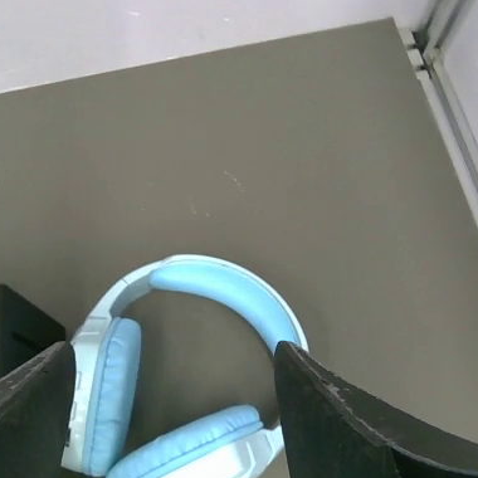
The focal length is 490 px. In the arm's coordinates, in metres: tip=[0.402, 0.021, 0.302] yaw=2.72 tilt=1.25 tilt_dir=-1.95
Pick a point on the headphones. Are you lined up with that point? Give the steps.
Headphones: at (204, 462)
Spot straight below the gripper: (205, 421)
Gap right in the image ≈ -0.001 m
Gap up in the image ≈ -0.025 m
Image right, in the arm's axes = (cos(yaw), sin(yaw)) = (cos(2.72), sin(2.72)) = (-0.912, 0.409)
Image up, in the arm's axes = (-sin(yaw), cos(yaw)) = (-0.409, -0.912)
Move = gap right × image right + gap up × image up = -0.001 × (-0.912, 0.409) + (-0.025) × (-0.409, -0.912) = (0.011, 0.022) m
Target = tip + move = (0.402, 0.021) + (0.011, 0.022) = (0.413, 0.043) m
Distance to move = √(0.011² + 0.022²) = 0.025 m
Lined up (within 0.02 m)? 0.025 ≥ 0.02, so no
